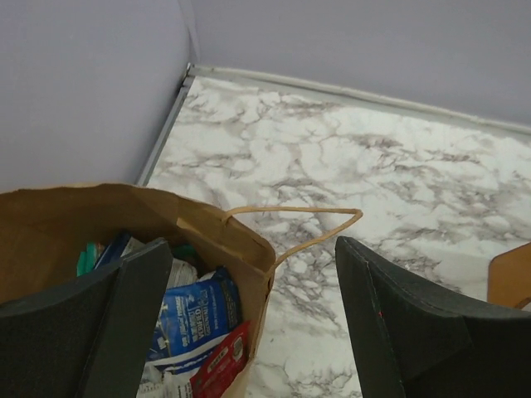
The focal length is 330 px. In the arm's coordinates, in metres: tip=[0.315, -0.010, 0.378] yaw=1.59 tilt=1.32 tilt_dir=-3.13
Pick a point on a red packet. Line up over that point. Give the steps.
Red packet: pixel (222, 365)
Where the gripper would land: (260, 322)
Error right in the picture ≈ -0.037 m
Error up in the picture ≈ -0.054 m
Picture right, in the arm's axes = (cos(yaw), sin(yaw)) = (cos(1.59), sin(1.59)) = (-0.019, 1.000)
Picture up, in the arm's axes = (-sin(yaw), cos(yaw)) = (-1.000, -0.019)
Move = error right × picture right + error up × picture up = -0.037 × (-0.019, 1.000) + (-0.054) × (-1.000, -0.019) = (0.055, -0.036) m
Goal = tip + move = (0.315, -0.010) + (0.055, -0.036) = (0.370, -0.046) m
Distance to move = √(0.055² + (-0.036)²) = 0.066 m
Lined up to begin with (within 0.02 m)? 0.066 ≥ 0.02, so no
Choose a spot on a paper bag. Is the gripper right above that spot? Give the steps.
Paper bag: pixel (58, 220)
Where the gripper would land: (260, 322)
Error right in the picture ≈ -0.201 m
Error up in the picture ≈ 0.078 m
Picture right, in the arm's axes = (cos(yaw), sin(yaw)) = (cos(1.59), sin(1.59)) = (-0.019, 1.000)
Picture up, in the arm's axes = (-sin(yaw), cos(yaw)) = (-1.000, -0.019)
Move = error right × picture right + error up × picture up = -0.201 × (-0.019, 1.000) + 0.078 × (-1.000, -0.019) = (-0.074, -0.202) m
Goal = tip + move = (0.315, -0.010) + (-0.074, -0.202) = (0.241, -0.212) m
Distance to move = √((-0.074)² + (-0.202)²) = 0.215 m
Lined up (within 0.02 m)? 0.215 ≥ 0.02, so no
